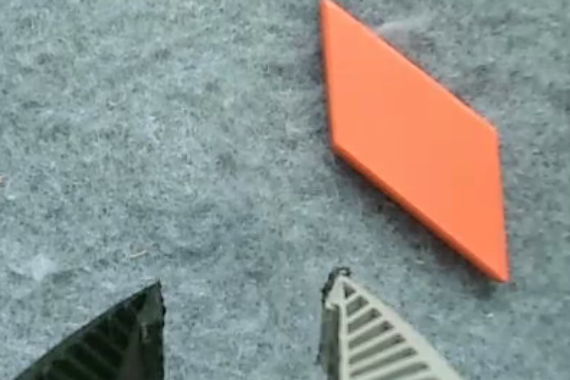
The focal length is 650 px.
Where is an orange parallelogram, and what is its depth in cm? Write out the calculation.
Position in the image: (402, 128)
Edge pixels: (378, 185), (451, 94)
Span in the image = √((451 - 378)² + (185 - 94)²) = 117 px
True span ≈ 2.5 cm
Depth = focal length · true span / span in the image = 650 · 2.5 / 117 = 13.9 cm
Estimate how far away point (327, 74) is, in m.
0.148
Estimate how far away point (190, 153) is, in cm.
15.8
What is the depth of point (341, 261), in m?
0.153
